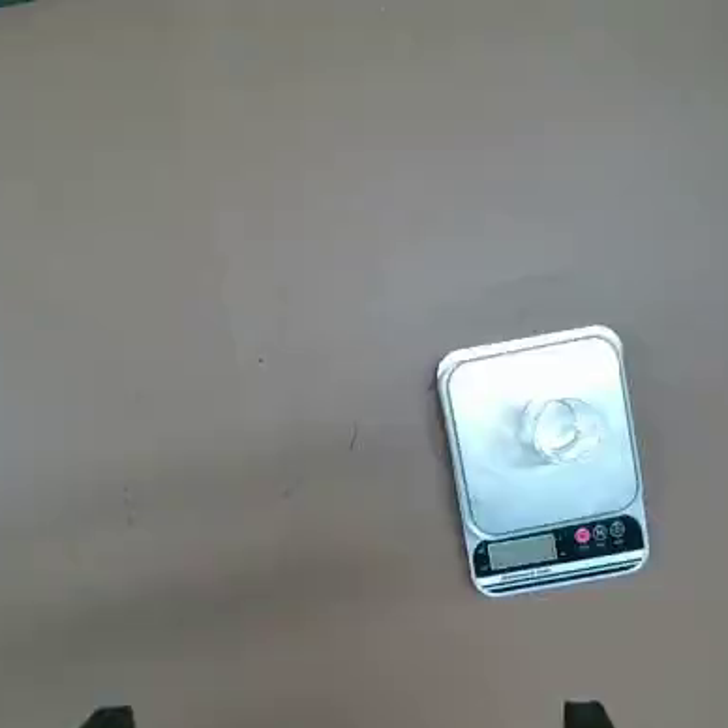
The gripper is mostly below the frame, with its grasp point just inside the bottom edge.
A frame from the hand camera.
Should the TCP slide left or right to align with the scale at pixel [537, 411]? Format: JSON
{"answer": "right"}
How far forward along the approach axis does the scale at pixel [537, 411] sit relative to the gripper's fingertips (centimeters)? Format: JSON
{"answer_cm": 41.3}
